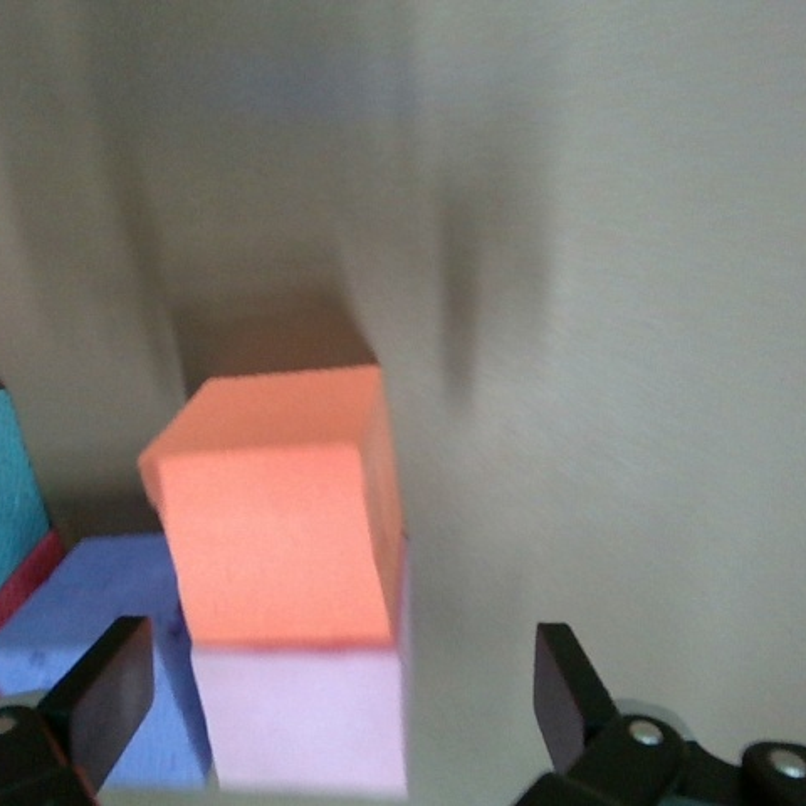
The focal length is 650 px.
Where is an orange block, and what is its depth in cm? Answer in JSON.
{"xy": [271, 477], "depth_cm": 16.4}
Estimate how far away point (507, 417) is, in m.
0.216
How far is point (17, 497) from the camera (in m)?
0.229
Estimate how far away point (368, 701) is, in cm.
19.0
